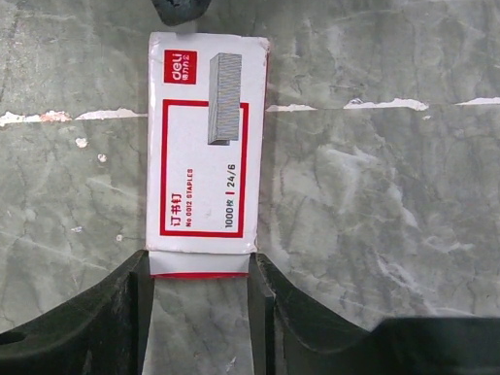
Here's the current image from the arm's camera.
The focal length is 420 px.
What forward distance along the tool axis separates the fingertips from the small grey ribbed strip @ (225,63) (meters)? Answer in a sentence.
=> Measured along the approach axis, the fingertips are short of the small grey ribbed strip by 0.04 meters.
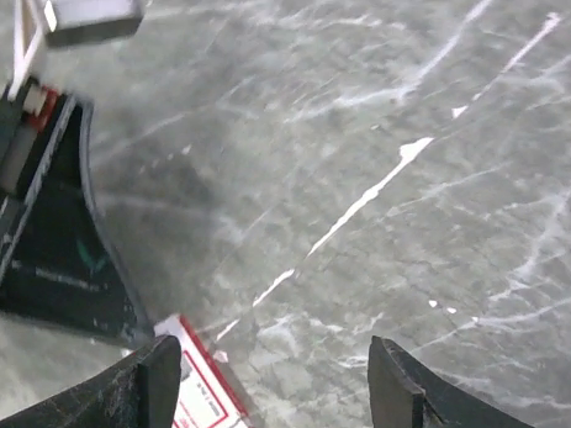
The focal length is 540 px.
What forward distance along the tool axis separates the fingertips from the red-and-white box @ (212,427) (meters)? Answer in a sentence.
=> Measured along the approach axis, the fingertips are short of the red-and-white box by 0.04 meters.
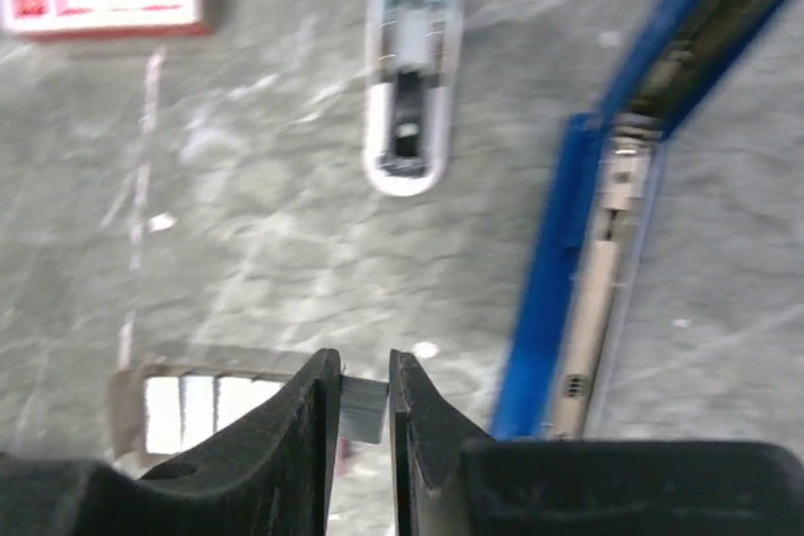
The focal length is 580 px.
What forward distance along the tool axis separates the fingertips from the red-and-white box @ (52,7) (meters)? Answer in a sentence.
=> Measured along the approach axis, the fingertips are short of the red-and-white box by 0.12 meters.
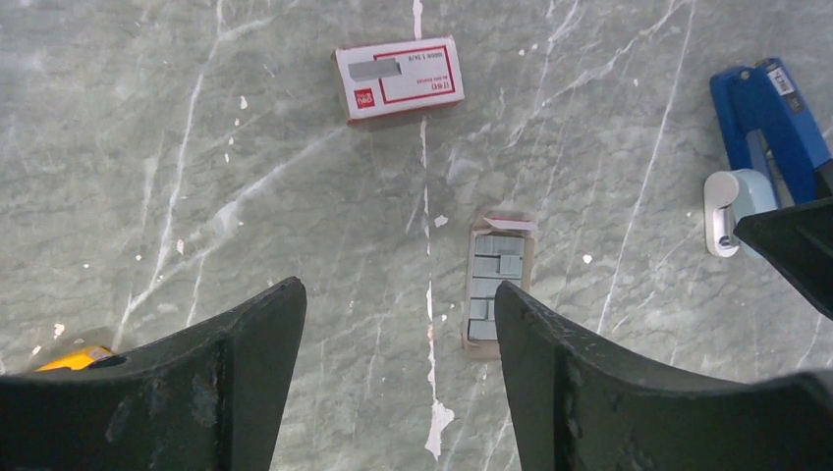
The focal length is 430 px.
What forward distance along the tool axis separates the fingertips from the blue stapler (meters)? Answer in a sentence.
=> Measured along the approach axis, the fingertips are short of the blue stapler by 0.15 meters.
